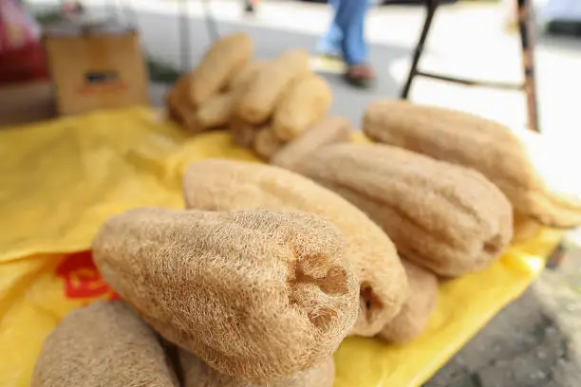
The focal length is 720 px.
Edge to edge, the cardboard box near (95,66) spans 28 centimetres.
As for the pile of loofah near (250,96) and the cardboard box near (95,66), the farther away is the cardboard box.
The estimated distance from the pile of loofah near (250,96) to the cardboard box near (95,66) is 56 centimetres.
